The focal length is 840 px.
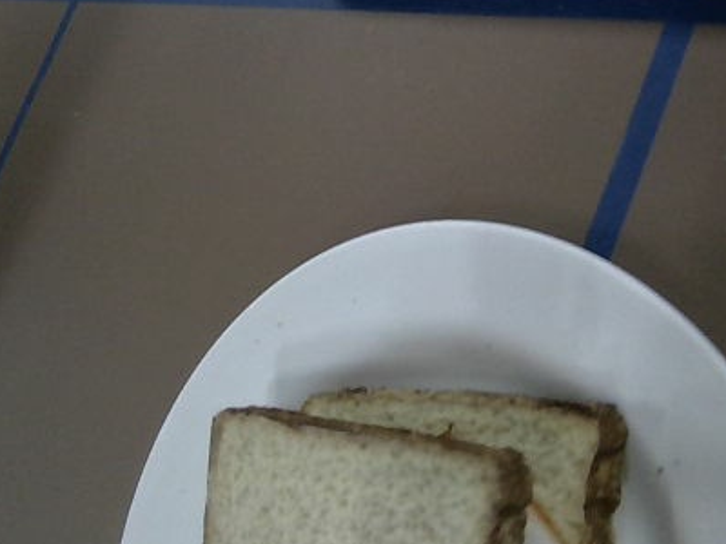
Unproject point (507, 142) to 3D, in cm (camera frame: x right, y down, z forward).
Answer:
(5.1, -4.6, 29.3)

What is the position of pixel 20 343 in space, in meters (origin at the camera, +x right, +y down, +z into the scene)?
(-0.179, 0.037, 0.442)

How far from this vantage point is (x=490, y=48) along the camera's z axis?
0.310m

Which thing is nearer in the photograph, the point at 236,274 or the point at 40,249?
the point at 236,274

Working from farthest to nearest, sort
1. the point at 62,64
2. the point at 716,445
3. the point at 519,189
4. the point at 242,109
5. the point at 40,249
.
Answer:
1. the point at 62,64
2. the point at 40,249
3. the point at 242,109
4. the point at 519,189
5. the point at 716,445

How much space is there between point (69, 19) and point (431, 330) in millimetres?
380

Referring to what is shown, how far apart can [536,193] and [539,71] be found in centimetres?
4.7

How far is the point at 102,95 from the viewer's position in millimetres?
471

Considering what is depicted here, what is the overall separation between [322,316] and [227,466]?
0.058 metres

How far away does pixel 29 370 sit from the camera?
0.429 meters

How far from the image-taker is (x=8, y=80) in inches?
21.73

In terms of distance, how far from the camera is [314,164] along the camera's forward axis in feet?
1.144

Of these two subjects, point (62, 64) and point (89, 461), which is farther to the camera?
point (62, 64)

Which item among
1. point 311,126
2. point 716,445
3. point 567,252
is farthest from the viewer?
point 311,126

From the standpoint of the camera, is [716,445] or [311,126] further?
[311,126]

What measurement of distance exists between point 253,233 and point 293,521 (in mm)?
156

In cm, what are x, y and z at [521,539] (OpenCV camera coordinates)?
(3.7, 6.2, 19.6)

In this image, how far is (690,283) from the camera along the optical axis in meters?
0.240

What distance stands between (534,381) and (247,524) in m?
0.092

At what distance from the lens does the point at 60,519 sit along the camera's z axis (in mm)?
378

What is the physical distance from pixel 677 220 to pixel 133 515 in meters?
0.208

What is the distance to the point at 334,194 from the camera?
0.336 metres

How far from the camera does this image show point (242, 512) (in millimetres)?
247
